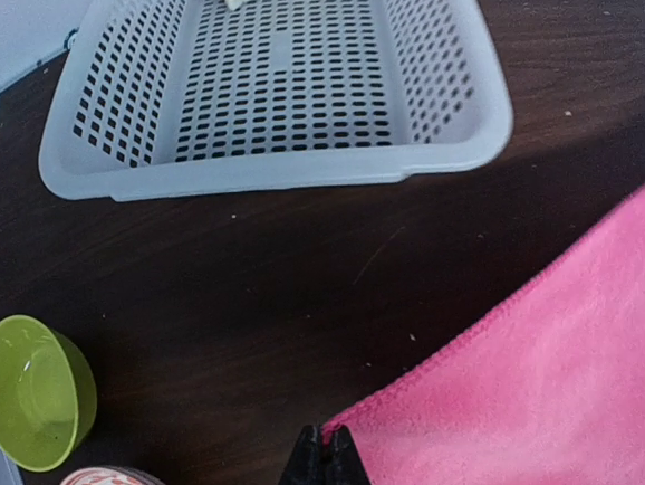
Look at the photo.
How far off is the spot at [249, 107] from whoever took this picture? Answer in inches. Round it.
Approximately 11 in.
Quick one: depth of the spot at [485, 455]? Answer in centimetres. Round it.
Approximately 18 cm.
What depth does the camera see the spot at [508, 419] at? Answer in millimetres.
Approximately 185 mm.
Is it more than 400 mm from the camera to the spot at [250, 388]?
No.
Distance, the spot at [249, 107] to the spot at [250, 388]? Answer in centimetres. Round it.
Approximately 21 cm.
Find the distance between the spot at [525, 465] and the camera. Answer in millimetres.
Approximately 186 mm.
